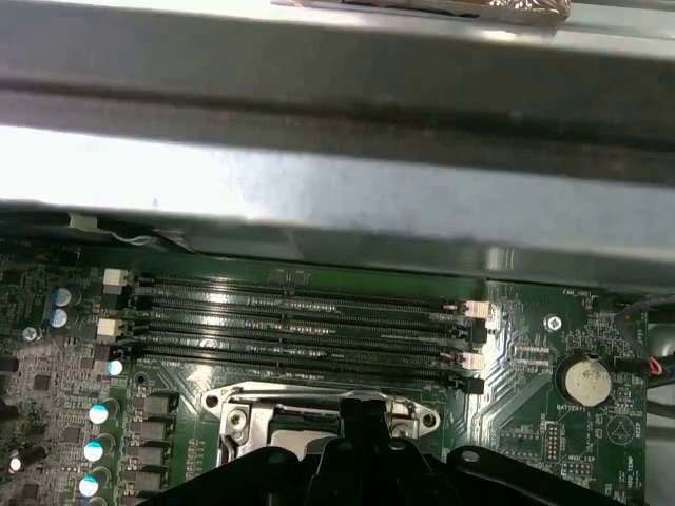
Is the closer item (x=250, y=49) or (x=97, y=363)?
(x=250, y=49)

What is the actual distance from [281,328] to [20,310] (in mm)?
116

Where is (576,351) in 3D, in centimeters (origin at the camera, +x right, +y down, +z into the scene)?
(10.7, 4.2, 18.4)

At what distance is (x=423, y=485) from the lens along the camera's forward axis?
0.09 m

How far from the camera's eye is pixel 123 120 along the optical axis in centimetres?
3.8

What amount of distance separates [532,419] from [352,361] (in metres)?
0.08

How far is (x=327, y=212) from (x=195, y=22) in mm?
21

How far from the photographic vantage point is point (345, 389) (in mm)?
179

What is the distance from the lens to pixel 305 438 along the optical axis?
17.1 centimetres

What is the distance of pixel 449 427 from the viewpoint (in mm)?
180

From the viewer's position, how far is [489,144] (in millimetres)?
38

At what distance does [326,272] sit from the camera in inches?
7.26

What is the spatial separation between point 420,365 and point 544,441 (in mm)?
64

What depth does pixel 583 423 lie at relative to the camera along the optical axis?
18.1 centimetres

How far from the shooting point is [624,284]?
0.18 metres

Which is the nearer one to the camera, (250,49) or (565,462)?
(250,49)

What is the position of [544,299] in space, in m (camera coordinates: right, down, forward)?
(0.094, 0.019, 0.186)

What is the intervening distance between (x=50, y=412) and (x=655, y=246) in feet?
0.72

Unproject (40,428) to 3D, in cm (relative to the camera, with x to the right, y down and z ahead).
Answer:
(-12.6, 7.3, 17.7)

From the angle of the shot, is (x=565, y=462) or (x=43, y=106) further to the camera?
(x=565, y=462)

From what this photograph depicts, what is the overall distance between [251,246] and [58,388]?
10.4cm
